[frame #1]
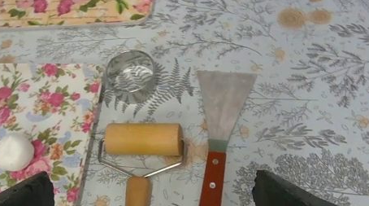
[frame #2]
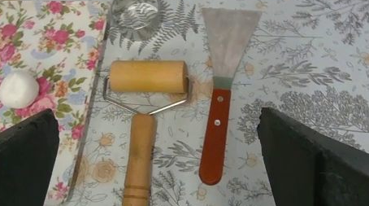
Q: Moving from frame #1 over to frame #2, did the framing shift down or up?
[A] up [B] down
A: B
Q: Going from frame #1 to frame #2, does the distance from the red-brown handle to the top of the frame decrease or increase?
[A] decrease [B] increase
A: A
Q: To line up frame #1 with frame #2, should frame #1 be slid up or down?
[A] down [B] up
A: B
